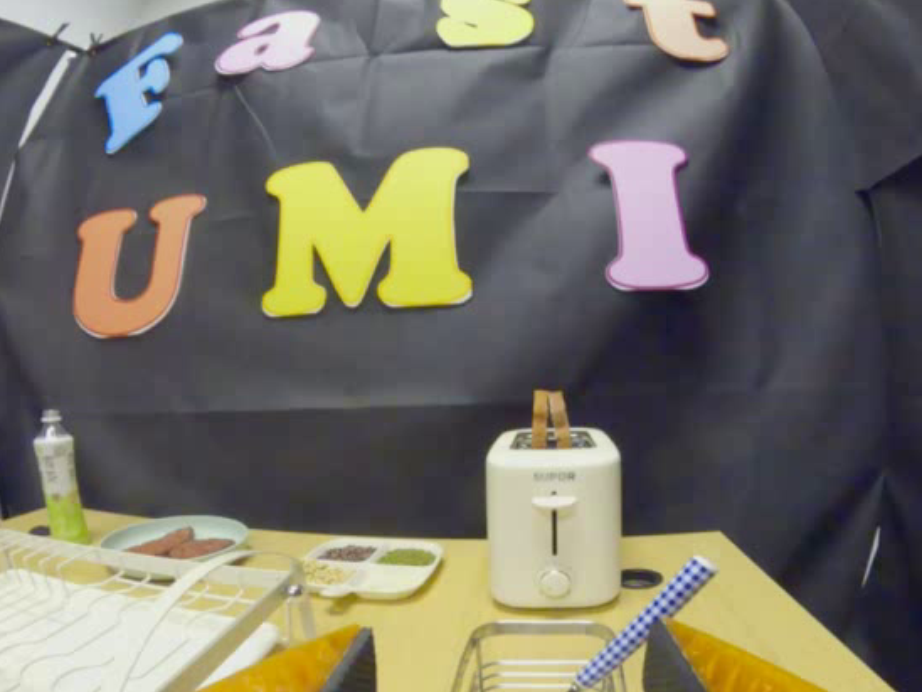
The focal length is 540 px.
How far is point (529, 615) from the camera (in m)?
0.460
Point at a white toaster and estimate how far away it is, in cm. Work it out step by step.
Location: (552, 487)
Edges: (487, 518), (619, 518)
Size in the image = 619 - 487 = 132 px
Actual size ≈ 11.5 cm
Depth = focal length × actual size / size in the image = 540 × 11.5 / 132 = 47.0 cm
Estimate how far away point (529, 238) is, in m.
0.773
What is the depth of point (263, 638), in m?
0.354
